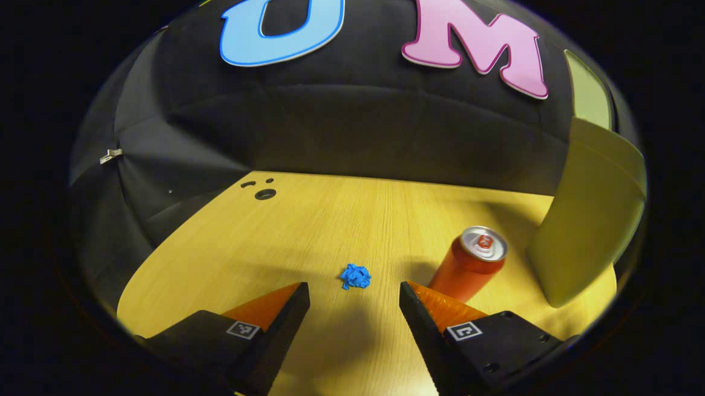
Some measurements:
camera distance: the pop can @ (468,264) less than the light wooden table @ (304,231)?
yes
I'm checking: the crumpled paper @ (355,276) further than 5 in from the camera?
yes
Tell me which of the spot at (411,341) and the spot at (304,156) is more distant from the lens.
the spot at (304,156)
